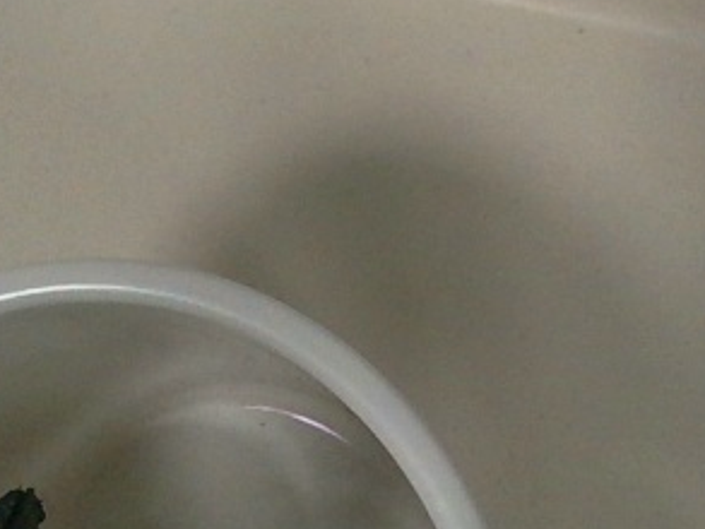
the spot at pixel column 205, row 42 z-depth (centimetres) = 21.1
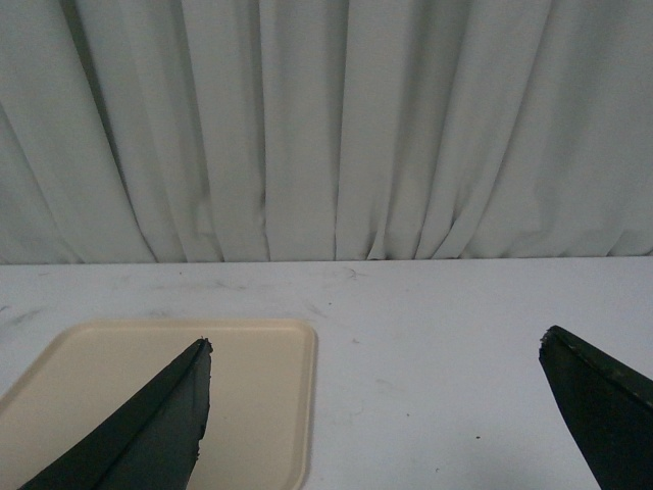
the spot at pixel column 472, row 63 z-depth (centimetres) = 44.6
